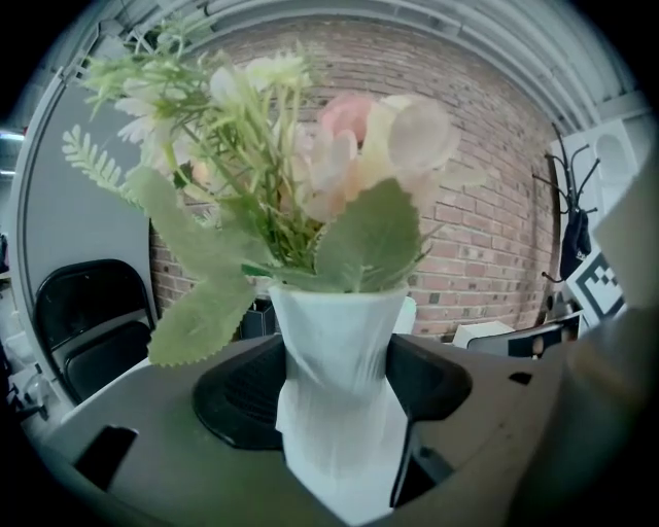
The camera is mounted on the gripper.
Question: which of the spot at pixel (x=425, y=219) and the white ribbed vase at (x=340, y=330) does the camera see from farther away
Answer: The spot at pixel (x=425, y=219)

Question: which of the spot at pixel (x=425, y=311) and the spot at pixel (x=326, y=372) does the camera see from farther away
Answer: The spot at pixel (x=425, y=311)

Question: which of the spot at pixel (x=319, y=391) and the spot at pixel (x=424, y=304) does the camera see from farther away
Answer: The spot at pixel (x=424, y=304)

Question: camera to the spot at pixel (x=446, y=317) distance pls
Roughly is fine.
Answer: 487 millimeters

Question: the depth at the spot at pixel (x=438, y=267)? Roughly is fine.
Answer: 463 millimeters

